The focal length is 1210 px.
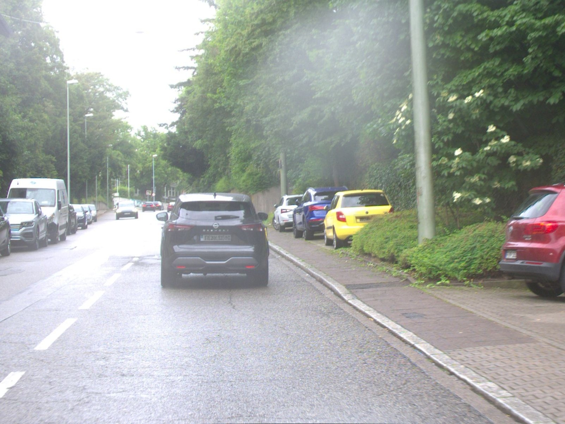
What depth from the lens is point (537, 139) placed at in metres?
24.3

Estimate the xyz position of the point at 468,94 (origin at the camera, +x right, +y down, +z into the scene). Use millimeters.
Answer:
(3236, -2030, 20971)

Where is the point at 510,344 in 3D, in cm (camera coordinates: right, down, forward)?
(231, 133, 1224)

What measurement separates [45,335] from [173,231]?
238 inches

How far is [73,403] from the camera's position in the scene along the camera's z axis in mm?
9266

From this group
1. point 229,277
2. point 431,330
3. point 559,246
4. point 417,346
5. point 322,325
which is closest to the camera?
point 417,346

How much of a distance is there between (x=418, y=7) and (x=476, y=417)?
14.4 m

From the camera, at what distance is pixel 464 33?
2123cm

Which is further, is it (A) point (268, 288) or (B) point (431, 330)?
(A) point (268, 288)

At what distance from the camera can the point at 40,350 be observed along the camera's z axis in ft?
40.2

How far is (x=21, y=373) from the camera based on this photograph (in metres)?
10.8

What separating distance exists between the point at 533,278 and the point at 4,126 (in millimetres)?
43757

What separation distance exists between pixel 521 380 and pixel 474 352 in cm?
197

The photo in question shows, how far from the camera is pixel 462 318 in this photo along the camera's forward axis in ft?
48.6

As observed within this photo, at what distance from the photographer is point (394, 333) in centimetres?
1387

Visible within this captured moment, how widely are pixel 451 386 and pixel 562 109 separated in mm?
12315

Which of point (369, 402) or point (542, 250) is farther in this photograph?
point (542, 250)

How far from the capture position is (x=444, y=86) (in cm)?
2107

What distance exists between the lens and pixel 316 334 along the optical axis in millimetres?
13961

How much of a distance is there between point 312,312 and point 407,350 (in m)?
4.15

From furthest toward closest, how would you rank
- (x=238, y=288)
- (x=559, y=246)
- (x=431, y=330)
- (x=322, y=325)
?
(x=238, y=288) → (x=559, y=246) → (x=322, y=325) → (x=431, y=330)

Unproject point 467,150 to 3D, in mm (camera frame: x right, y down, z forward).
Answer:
(3305, -1084, 21546)
